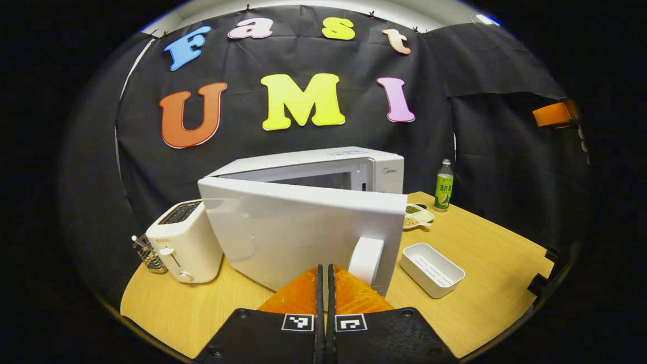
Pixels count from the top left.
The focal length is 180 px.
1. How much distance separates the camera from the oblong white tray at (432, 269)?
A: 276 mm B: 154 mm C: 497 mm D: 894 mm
A
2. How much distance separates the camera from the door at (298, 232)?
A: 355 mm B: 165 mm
B
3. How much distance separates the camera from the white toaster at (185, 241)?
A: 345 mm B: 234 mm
B
